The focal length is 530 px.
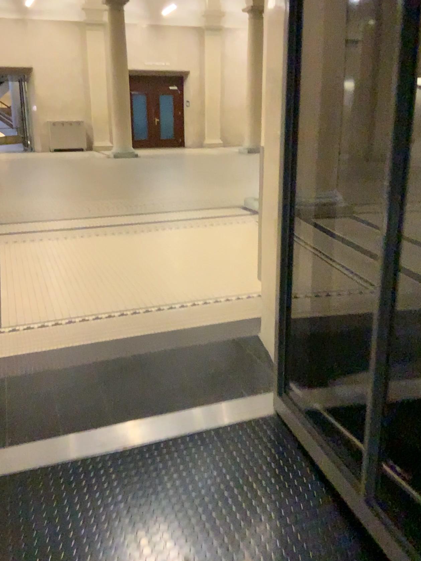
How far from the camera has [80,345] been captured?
2966 millimetres

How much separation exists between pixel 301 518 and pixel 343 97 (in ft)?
4.57

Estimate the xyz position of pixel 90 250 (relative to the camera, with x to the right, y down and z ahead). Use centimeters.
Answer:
(-112, -28, 497)

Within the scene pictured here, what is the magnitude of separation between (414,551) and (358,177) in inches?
43.1

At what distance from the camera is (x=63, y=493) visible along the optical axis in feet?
5.88

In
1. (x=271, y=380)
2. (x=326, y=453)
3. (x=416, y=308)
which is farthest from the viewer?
(x=271, y=380)

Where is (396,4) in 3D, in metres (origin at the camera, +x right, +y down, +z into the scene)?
(0.53, -0.78, 1.48)

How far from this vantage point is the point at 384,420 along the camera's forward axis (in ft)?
5.09

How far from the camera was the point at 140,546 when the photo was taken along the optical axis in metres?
1.61

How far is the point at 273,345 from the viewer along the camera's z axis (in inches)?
101

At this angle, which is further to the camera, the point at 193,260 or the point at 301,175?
the point at 193,260

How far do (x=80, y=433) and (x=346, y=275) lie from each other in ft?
3.85

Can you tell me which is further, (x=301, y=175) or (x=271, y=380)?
(x=271, y=380)

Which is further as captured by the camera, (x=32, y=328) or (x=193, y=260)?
(x=193, y=260)

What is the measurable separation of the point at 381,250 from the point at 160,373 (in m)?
1.37

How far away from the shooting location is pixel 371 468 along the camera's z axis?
1554mm

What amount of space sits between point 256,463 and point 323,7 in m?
1.60

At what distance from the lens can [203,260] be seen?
4.57 m

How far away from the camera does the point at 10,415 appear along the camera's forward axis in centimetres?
223

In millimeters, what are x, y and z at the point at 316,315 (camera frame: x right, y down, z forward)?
(398, 132, 2024)

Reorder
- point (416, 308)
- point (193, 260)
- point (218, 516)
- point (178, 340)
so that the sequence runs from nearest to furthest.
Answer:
point (416, 308) < point (218, 516) < point (178, 340) < point (193, 260)

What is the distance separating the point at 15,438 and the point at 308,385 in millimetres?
1161

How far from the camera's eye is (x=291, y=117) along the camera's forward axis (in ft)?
6.27
